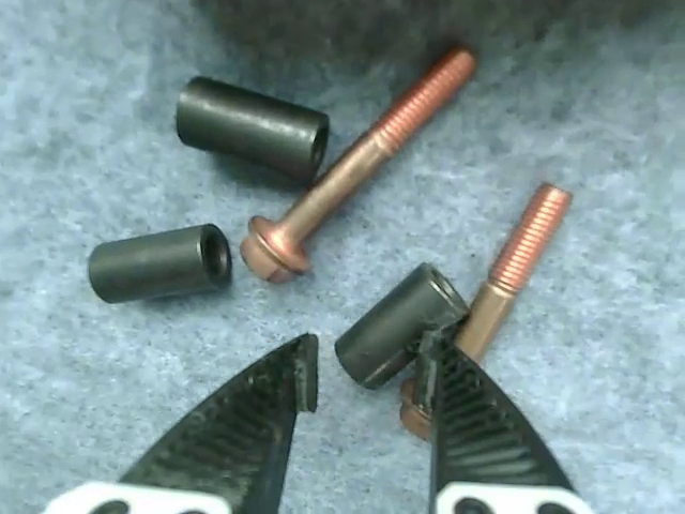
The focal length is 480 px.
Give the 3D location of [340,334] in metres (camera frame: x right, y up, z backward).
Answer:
(-0.004, -0.023, -0.143)

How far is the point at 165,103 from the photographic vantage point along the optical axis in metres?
0.132

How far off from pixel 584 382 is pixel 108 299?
0.135 metres

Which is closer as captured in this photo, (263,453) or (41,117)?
(263,453)

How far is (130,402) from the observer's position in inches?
6.30

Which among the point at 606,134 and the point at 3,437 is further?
the point at 3,437

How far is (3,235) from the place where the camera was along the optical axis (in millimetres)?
150

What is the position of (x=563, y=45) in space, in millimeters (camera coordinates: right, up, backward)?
(49, 50, -115)

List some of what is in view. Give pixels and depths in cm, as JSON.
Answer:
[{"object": "loose black sleeve", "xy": [400, 324], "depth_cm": 12.3}, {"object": "copper bolt", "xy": [504, 267], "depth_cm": 12.3}]

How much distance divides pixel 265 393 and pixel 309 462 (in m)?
0.066

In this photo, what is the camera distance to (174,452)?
8.3 cm

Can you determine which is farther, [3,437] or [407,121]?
[3,437]

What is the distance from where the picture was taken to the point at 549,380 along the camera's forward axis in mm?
137

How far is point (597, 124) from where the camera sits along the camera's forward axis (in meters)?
0.118

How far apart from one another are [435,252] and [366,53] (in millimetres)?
54

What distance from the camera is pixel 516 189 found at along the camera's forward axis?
125mm

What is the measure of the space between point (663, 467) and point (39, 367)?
0.648ft

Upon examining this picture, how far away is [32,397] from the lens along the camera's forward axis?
16.5cm
